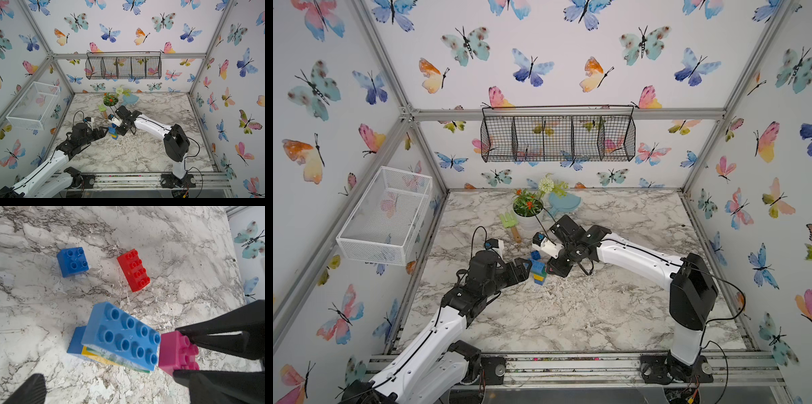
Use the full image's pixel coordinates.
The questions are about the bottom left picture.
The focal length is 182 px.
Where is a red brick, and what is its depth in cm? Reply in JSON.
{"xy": [133, 270], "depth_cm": 30.8}
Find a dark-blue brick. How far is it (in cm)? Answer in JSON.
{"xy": [73, 261], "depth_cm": 23.7}
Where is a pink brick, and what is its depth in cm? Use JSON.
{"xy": [178, 353], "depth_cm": 13.9}
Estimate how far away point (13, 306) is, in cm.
20.3
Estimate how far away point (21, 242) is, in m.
0.225
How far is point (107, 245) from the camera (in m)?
0.311
